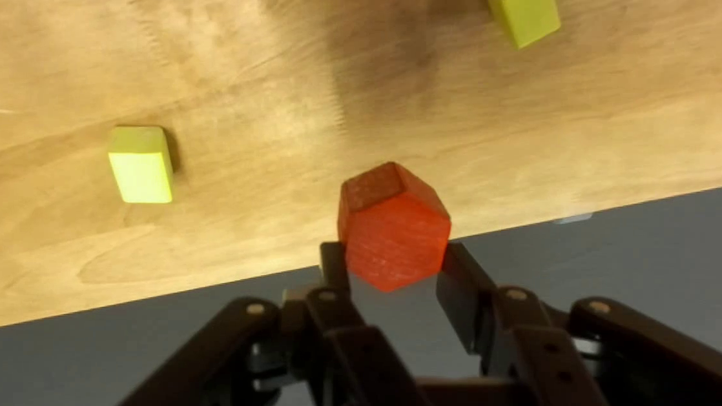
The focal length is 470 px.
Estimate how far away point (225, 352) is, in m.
0.100
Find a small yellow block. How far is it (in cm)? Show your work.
Pixel: (139, 150)
Endpoints: (140, 126), (140, 202)
Apparent span = 202 - 126 = 76 px
Physical span ≈ 4.3 cm
Depth = focal length * physical span / apparent span = 470 * 4.3 / 76 = 26.6 cm
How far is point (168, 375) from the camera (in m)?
0.093
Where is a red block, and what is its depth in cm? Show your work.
Pixel: (394, 218)
Endpoints: (370, 170), (414, 281)
Apparent span = sqrt((414 - 370)^2 + (281 - 170)^2) = 119 px
Physical span ≈ 4.3 cm
Depth = focal length * physical span / apparent span = 470 * 4.3 / 119 = 17.0 cm
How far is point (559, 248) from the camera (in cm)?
34.1
